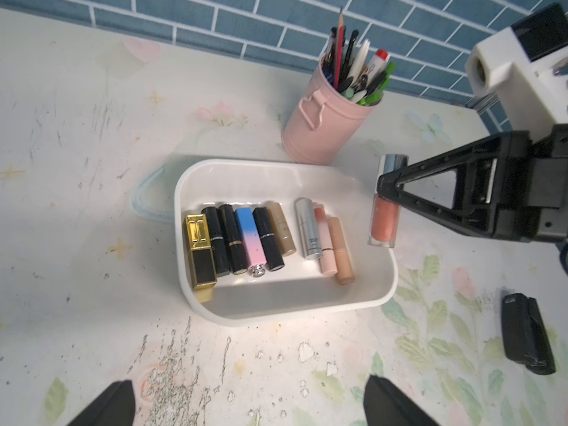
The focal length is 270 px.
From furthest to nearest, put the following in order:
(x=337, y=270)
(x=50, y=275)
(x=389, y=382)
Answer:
(x=337, y=270) > (x=50, y=275) > (x=389, y=382)

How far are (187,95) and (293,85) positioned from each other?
205mm

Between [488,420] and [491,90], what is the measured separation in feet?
1.244

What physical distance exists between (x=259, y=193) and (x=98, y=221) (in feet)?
0.630

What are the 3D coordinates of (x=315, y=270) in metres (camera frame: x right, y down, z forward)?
(0.038, 0.072, 0.356)

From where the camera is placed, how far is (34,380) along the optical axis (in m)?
0.190

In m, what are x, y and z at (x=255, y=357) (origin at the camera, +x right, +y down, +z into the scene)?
(-0.031, 0.145, 0.275)

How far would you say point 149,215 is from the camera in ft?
0.961

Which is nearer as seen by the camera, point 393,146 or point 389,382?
point 389,382

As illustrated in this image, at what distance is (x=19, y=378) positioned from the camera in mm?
186

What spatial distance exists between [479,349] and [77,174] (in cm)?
57.7

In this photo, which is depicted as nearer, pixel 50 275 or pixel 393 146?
pixel 50 275

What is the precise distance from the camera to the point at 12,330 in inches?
7.76

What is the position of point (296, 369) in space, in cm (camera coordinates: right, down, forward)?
(1.2, 16.1, 28.7)

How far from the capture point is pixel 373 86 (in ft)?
1.205

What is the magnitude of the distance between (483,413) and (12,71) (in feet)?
2.374

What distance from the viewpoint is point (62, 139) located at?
0.289 metres

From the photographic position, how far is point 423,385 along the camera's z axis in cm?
34.7

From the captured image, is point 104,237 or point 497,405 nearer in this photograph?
point 104,237

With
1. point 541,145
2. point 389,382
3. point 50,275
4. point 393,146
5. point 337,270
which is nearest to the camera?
point 389,382

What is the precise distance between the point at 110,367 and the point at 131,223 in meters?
0.136

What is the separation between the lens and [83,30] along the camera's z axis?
1.223 ft

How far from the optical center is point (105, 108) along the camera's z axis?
331mm
